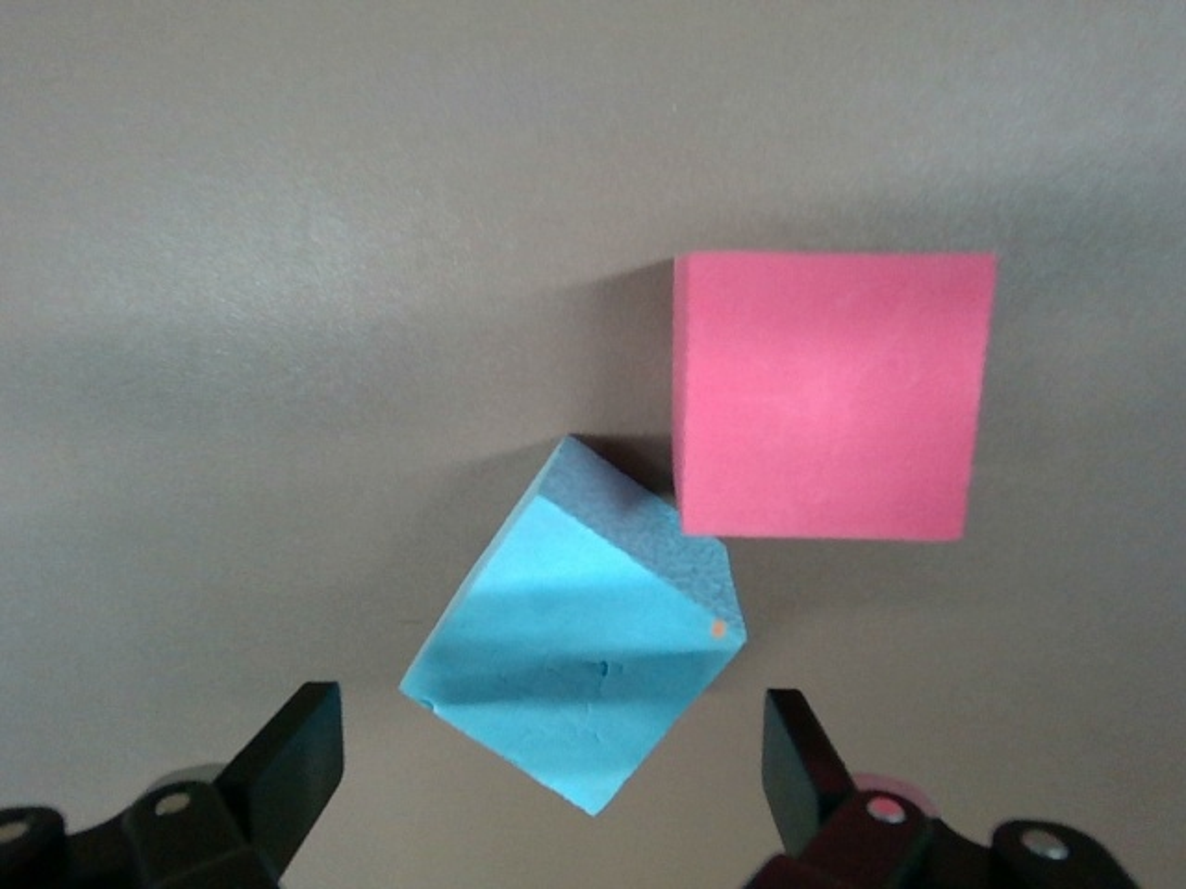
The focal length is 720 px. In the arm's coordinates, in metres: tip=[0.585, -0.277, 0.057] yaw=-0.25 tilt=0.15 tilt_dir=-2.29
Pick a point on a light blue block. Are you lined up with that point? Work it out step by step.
Light blue block: pixel (595, 619)
Going straight down, the gripper lands at: (556, 712)
Gap right in the image: about 0.010 m
Gap up in the image: about 0.024 m
Image right, in the arm's axes = (cos(yaw), sin(yaw)) = (cos(-0.25), sin(-0.25)) = (0.969, -0.247)
Image up, in the arm's axes = (-sin(yaw), cos(yaw)) = (0.247, 0.969)
Move = gap right * image right + gap up * image up = 0.010 * (0.969, -0.247) + 0.024 * (0.247, 0.969) = (0.016, 0.021) m
Target = tip + move = (0.585, -0.277) + (0.016, 0.021) = (0.601, -0.256) m
Distance to move = sqrt(0.016^2 + 0.021^2) = 0.026 m
Lined up (within 0.02 m)? 0.026 >= 0.02, so no
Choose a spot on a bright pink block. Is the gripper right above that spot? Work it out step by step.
Bright pink block: pixel (829, 369)
Going straight down, the gripper lands at: (556, 712)
Gap right in the image: about 0.058 m
Gap up in the image: about 0.081 m
Image right, in the arm's axes = (cos(yaw), sin(yaw)) = (cos(-0.25), sin(-0.25)) = (0.969, -0.247)
Image up, in the arm's axes = (-sin(yaw), cos(yaw)) = (0.247, 0.969)
Move = gap right * image right + gap up * image up = 0.058 * (0.969, -0.247) + 0.081 * (0.247, 0.969) = (0.076, 0.064) m
Target = tip + move = (0.585, -0.277) + (0.076, 0.064) = (0.661, -0.213) m
Distance to move = sqrt(0.076^2 + 0.064^2) = 0.099 m
Lined up (within 0.02 m)? 0.099 >= 0.02, so no
